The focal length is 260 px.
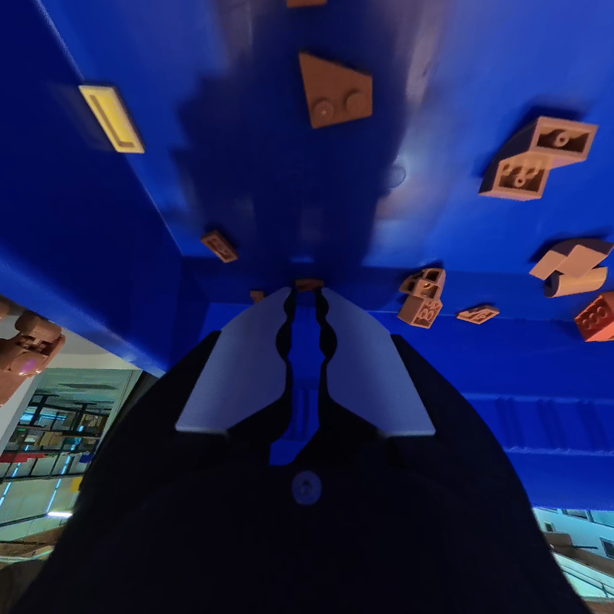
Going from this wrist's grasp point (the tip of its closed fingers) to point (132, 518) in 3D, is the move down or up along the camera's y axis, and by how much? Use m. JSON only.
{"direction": "down", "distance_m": 0.045}

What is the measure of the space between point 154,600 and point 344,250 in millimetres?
112

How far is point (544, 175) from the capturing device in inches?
3.03

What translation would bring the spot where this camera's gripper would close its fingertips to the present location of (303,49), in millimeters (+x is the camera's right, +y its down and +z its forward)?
(0, -51, -86)

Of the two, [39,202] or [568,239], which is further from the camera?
[568,239]

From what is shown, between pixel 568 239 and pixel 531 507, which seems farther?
pixel 568 239

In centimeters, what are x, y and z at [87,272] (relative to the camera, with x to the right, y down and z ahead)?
(-6.3, -1.0, 7.3)

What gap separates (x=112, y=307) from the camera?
8.5cm

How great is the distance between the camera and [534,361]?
0.152 metres

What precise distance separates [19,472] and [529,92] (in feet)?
21.228

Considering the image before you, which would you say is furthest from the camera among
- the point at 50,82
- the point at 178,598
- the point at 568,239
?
the point at 568,239

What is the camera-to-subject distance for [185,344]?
13.8 cm

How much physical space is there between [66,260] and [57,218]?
0.010m

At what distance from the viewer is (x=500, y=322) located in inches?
6.44

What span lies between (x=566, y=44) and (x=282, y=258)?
4.01 inches

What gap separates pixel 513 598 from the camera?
38 mm

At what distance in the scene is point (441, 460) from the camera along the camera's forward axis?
0.059 meters

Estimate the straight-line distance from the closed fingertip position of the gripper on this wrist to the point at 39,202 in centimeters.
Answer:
10.6

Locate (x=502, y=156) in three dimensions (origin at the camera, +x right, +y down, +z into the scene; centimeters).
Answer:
(5.7, -4.4, 7.5)

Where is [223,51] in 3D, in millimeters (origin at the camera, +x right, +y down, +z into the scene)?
(-19, -59, 60)

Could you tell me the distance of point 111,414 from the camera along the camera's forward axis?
2.984 m

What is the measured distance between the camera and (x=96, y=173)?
7.2 centimetres

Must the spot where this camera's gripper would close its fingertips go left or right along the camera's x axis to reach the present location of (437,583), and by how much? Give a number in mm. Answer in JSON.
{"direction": "right", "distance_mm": 20}

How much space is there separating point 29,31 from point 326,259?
0.335 ft

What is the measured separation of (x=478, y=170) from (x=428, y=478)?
3.53 inches

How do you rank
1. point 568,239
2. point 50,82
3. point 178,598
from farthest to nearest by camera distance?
point 568,239
point 50,82
point 178,598

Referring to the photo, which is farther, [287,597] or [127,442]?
[127,442]
